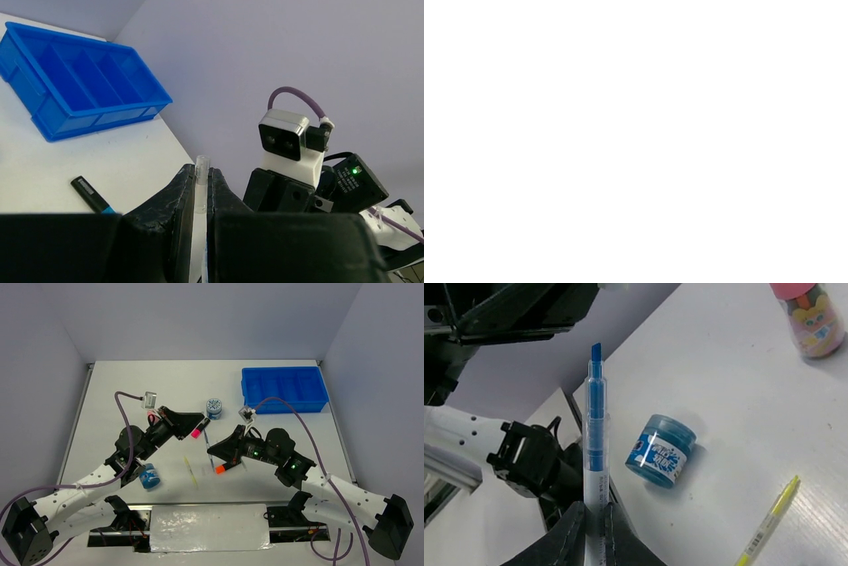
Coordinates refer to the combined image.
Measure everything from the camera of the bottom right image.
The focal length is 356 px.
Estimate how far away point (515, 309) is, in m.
0.135
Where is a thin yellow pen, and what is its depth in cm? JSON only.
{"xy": [768, 518], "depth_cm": 34.0}
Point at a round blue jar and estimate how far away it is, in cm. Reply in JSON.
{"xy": [660, 452], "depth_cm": 40.7}
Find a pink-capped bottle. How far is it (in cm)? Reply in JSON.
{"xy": [805, 310], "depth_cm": 34.2}
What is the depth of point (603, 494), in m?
0.138
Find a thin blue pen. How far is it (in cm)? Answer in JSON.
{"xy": [595, 441], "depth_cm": 12.9}
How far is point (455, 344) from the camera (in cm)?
22.5
